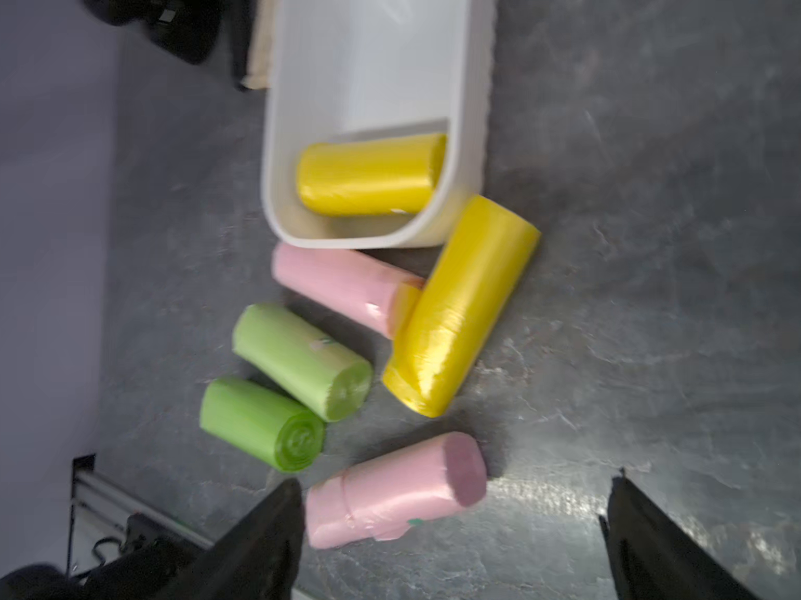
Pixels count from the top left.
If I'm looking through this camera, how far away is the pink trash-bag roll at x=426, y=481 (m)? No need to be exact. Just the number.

0.21

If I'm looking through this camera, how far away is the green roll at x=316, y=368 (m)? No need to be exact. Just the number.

0.26

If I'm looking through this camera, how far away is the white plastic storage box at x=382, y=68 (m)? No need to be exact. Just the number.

0.30

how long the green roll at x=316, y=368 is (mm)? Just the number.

132

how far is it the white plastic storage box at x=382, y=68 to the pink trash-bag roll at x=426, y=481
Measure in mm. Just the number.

303

